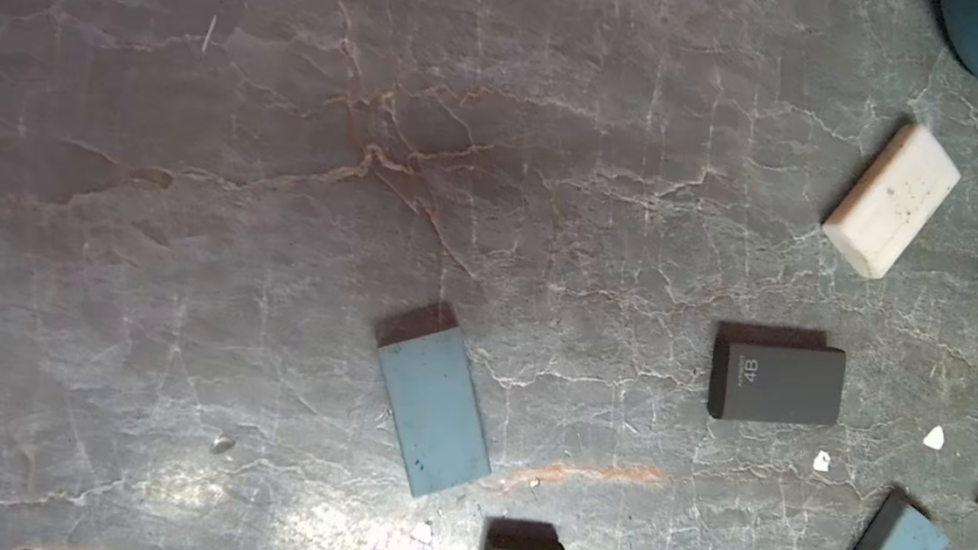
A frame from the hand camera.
What gripper opening do I need for the white eraser at (898, 195)?
Answer:
2.8 cm.
length the white eraser at (898, 195) please
Answer:
4.7 cm.
Work out how far the white eraser at (898, 195) is from the camera's viewpoint.
Answer:
19.7 cm.
